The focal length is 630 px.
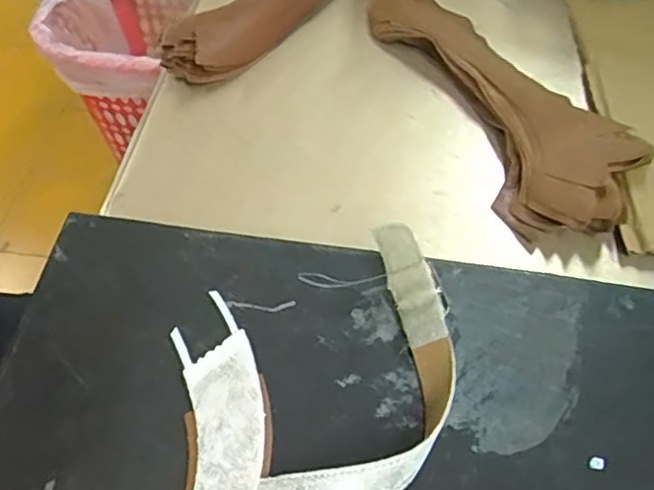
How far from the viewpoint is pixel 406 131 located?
0.385 m

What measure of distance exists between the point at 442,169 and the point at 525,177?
47mm

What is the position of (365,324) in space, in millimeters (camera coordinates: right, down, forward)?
(18, 36, 286)

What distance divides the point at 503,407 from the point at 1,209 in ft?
4.100

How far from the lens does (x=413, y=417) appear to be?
0.860 ft

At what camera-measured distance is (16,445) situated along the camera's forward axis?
257mm

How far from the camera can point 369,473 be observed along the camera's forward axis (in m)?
0.229

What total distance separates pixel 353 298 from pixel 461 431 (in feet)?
0.248

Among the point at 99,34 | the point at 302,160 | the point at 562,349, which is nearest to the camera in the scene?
the point at 562,349

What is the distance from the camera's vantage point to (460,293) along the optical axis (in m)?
0.293

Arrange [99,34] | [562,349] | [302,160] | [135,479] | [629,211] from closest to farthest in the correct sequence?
[135,479] → [562,349] → [629,211] → [302,160] → [99,34]

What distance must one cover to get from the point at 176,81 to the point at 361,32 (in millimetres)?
133

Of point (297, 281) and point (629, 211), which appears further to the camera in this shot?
point (629, 211)

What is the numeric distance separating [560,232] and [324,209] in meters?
0.128

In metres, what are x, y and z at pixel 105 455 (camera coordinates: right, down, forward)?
(-0.090, 0.085, 0.257)

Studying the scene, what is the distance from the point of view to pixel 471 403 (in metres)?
0.264

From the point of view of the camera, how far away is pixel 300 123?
387 mm

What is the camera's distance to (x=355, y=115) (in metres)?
0.395

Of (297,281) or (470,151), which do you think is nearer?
(297,281)

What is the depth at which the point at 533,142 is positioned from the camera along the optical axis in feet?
1.192

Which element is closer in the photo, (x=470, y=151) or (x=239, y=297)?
(x=239, y=297)

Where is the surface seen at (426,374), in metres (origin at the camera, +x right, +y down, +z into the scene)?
(0.043, 0.055, 0.269)

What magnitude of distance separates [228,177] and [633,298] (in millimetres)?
222
